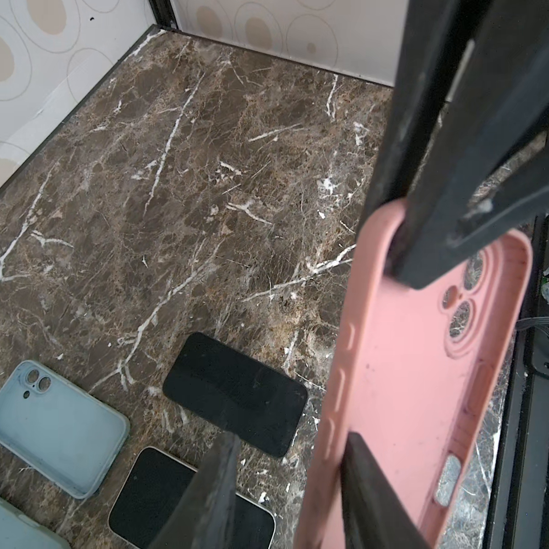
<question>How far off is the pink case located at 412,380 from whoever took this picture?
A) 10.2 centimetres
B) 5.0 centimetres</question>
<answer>A</answer>
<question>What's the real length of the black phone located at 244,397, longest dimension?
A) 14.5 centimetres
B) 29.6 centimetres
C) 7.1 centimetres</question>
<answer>A</answer>
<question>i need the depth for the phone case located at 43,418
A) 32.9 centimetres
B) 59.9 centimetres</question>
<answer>A</answer>
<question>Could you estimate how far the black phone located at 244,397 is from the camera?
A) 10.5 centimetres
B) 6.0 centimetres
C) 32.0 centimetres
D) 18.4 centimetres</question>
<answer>C</answer>
